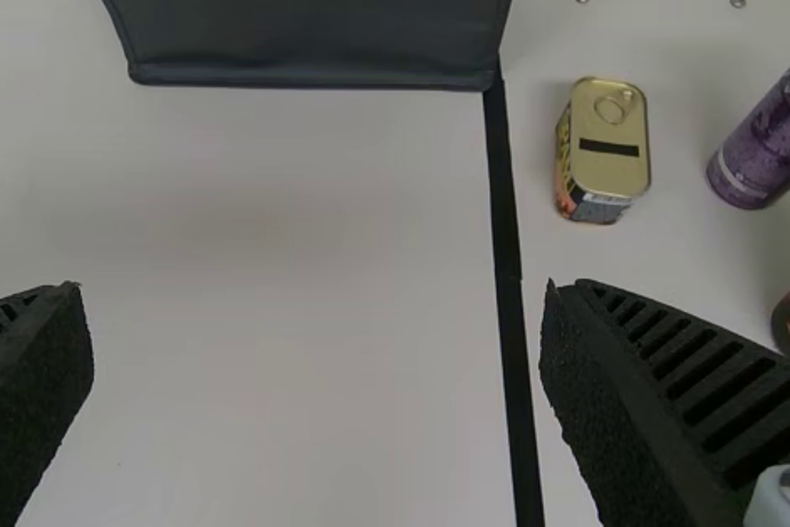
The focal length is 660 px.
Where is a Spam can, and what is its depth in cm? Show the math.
Position in the image: (602, 131)
Edges: (602, 79), (602, 224)
Size in the image = 224 − 79 = 145 px
Physical size ≈ 10.9 cm
Depth = focal length × physical size ÷ size in the image = 660 × 10.9 ÷ 145 = 49.6 cm
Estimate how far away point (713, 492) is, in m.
0.07
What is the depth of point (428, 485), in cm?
41.0
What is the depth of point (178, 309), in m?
0.46
